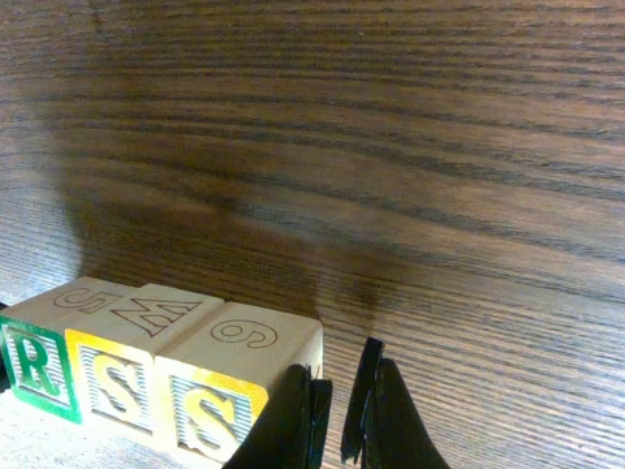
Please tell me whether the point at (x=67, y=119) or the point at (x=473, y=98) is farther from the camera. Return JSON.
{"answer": "point at (x=67, y=119)"}

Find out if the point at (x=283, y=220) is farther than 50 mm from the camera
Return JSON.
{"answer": true}

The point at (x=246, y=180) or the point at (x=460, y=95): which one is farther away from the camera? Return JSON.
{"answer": "point at (x=246, y=180)"}

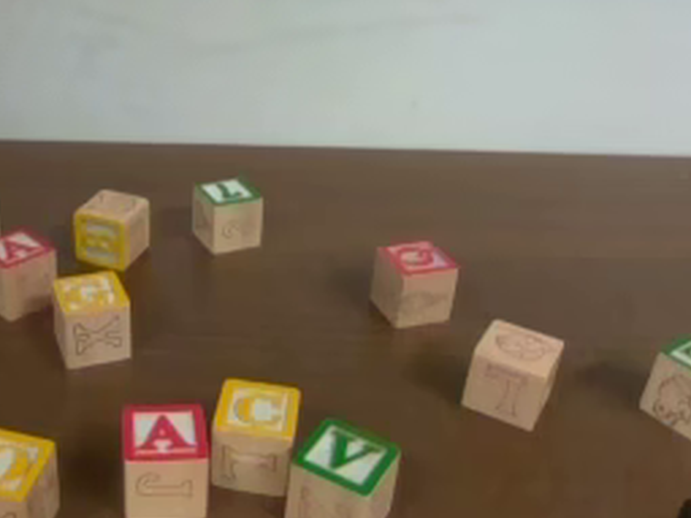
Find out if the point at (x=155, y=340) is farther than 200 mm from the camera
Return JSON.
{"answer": true}

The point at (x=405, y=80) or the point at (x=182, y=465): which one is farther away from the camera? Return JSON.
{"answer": "point at (x=405, y=80)"}

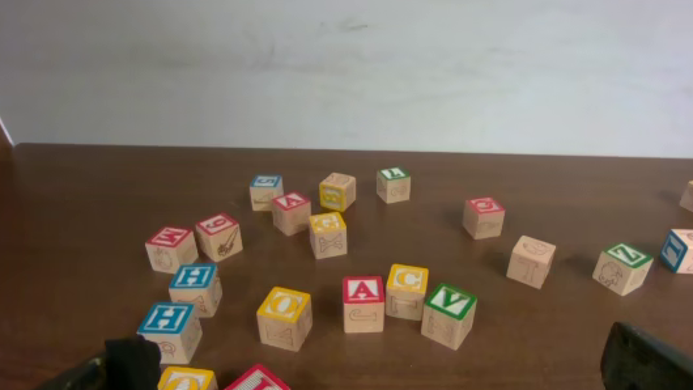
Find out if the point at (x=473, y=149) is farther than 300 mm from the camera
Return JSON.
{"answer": true}

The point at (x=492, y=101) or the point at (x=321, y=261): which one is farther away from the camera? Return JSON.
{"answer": "point at (x=492, y=101)"}

